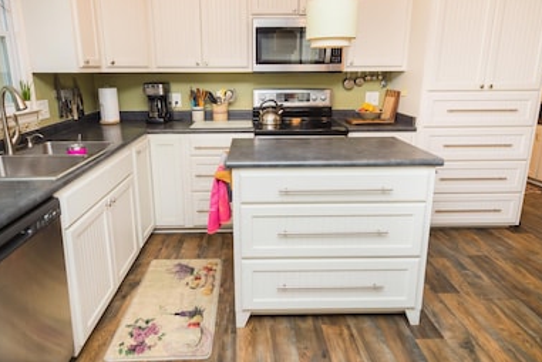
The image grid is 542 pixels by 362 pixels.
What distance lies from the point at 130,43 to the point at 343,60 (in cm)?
186

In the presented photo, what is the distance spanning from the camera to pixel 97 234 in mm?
1772

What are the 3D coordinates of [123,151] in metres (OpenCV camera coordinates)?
(-1.00, -0.21, 2.16)

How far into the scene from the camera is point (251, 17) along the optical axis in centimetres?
279

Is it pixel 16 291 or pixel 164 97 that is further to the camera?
pixel 164 97

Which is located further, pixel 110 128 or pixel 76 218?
pixel 110 128

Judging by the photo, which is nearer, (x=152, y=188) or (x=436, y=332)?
(x=436, y=332)

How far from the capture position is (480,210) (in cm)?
312

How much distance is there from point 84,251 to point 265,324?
1050 millimetres

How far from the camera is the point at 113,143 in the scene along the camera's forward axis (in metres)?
2.09

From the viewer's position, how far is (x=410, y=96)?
3.01 m

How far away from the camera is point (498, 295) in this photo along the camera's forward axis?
89.5 inches

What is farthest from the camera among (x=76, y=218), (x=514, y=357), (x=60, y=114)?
(x=60, y=114)

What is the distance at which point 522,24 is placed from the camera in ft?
8.79

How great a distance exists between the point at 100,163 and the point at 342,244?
139 centimetres

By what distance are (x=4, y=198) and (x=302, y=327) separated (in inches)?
61.9

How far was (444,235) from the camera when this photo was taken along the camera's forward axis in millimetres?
3053

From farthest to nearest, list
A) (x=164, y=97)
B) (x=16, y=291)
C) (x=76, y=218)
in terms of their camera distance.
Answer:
(x=164, y=97), (x=76, y=218), (x=16, y=291)

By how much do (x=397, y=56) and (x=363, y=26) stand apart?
0.42m

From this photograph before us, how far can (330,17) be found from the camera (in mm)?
1414

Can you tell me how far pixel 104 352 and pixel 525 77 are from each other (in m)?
3.58

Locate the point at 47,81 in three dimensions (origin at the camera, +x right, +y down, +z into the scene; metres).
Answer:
(-1.68, -0.75, 2.33)

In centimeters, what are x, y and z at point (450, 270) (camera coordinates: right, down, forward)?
(127, 62, 253)
